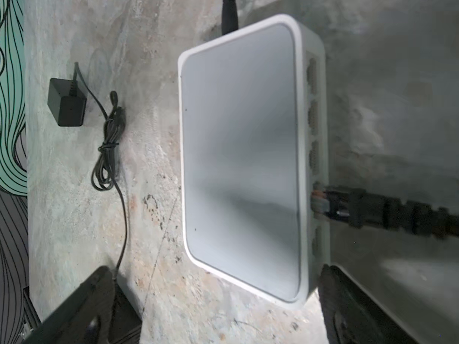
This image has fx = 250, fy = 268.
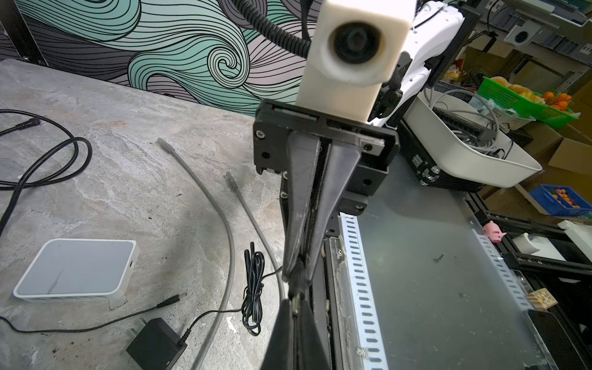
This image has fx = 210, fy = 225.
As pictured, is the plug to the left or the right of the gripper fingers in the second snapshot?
left

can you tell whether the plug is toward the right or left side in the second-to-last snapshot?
right

